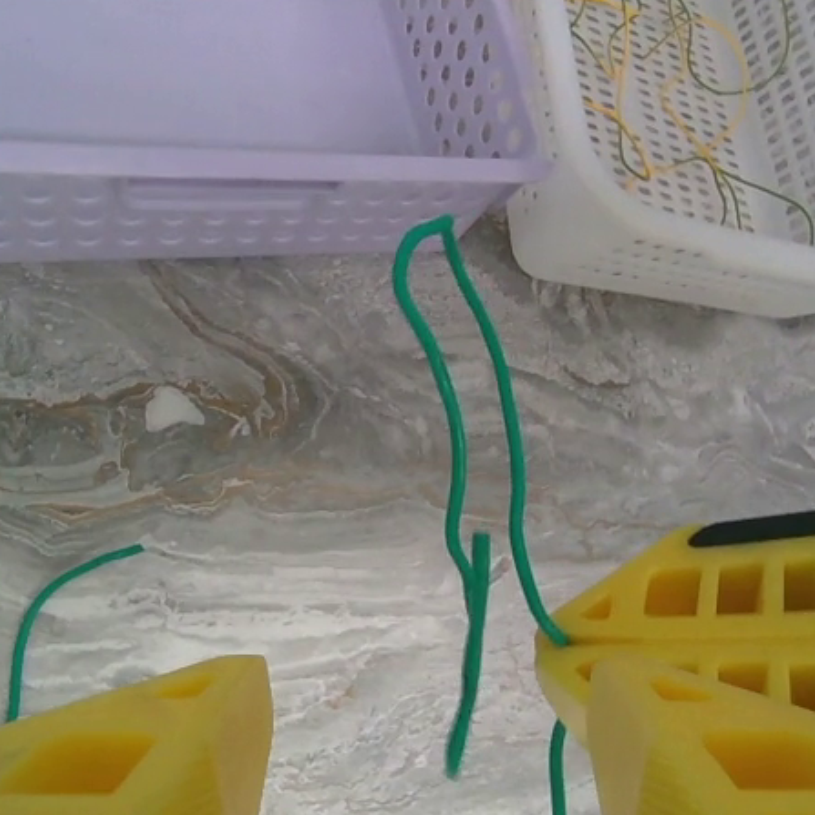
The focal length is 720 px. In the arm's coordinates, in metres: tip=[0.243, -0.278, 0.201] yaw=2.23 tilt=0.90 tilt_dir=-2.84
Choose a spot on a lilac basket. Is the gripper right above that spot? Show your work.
Lilac basket: pixel (11, 123)
Going straight down, the gripper lands at: (215, 704)
Gap right in the image ≈ -0.104 m
Gap up in the image ≈ 0.215 m
Image right, in the arm's axes = (cos(yaw), sin(yaw)) = (cos(2.23), sin(2.23)) = (-0.612, 0.790)
Image up, in the arm's axes = (-sin(yaw), cos(yaw)) = (-0.790, -0.612)
Move = gap right * image right + gap up * image up = -0.104 * (-0.612, 0.790) + 0.215 * (-0.790, -0.612) = (-0.106, -0.214) m
Target = tip + move = (0.243, -0.278) + (-0.106, -0.214) = (0.137, -0.492) m
Length of the move = sqrt((-0.106)^2 + (-0.214)^2) = 0.239 m
Lined up (within 0.02 m)? 0.239 >= 0.02, so no
